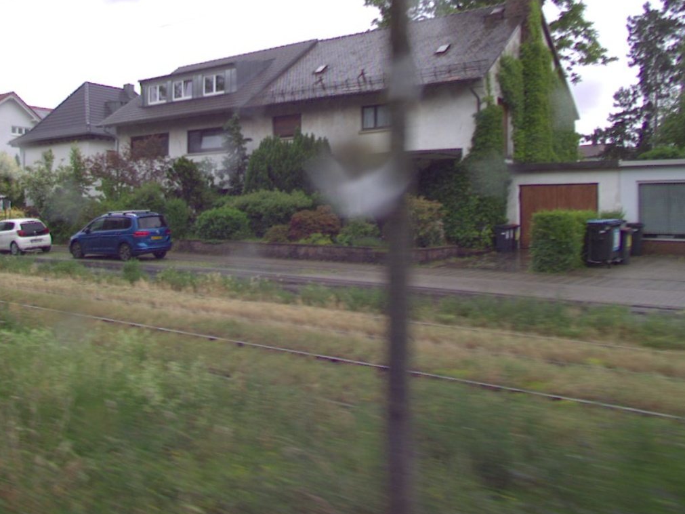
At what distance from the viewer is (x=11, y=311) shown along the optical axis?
10673 mm

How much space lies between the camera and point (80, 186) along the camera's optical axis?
103 feet

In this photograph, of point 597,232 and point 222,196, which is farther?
point 222,196

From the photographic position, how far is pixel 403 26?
8.62 ft

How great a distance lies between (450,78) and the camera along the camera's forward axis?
25151 mm

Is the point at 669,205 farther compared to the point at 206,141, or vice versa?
the point at 206,141

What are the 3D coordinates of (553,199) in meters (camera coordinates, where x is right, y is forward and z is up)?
(7.43, 25.50, 2.08)

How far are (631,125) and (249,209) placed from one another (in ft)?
144

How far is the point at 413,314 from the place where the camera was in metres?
11.0

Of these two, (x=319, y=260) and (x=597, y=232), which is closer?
(x=597, y=232)

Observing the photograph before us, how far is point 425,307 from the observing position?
1138 centimetres

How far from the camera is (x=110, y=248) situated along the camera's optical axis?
23.1m

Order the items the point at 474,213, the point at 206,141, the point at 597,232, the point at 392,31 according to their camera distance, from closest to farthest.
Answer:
the point at 392,31, the point at 597,232, the point at 474,213, the point at 206,141

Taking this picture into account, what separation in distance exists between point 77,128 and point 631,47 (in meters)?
46.3

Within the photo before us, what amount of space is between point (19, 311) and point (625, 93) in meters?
57.3

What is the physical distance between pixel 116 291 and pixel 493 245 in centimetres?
1545

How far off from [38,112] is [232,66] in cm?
3637

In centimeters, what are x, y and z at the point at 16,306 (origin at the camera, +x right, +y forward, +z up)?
(-592, 1175, -90)

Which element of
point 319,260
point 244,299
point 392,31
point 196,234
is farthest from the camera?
point 196,234

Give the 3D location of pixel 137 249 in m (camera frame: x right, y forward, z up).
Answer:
(-7.02, 22.49, 0.19)

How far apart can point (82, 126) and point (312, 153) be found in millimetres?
23529

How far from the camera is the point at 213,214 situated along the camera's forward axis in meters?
28.6

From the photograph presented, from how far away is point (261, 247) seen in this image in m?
24.5
